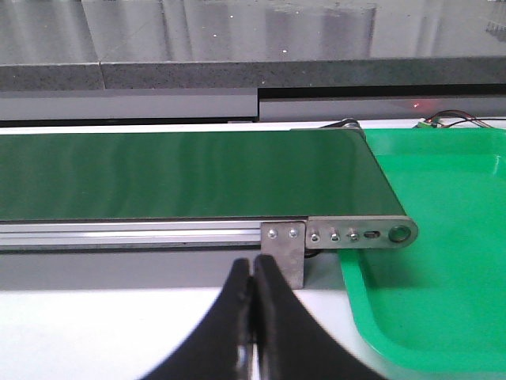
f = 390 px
- the green tray at (443, 237) left or right of hand: Right.
- forward distance from fingertips along the gripper's axis to the green tray at (443, 237): 229 mm.
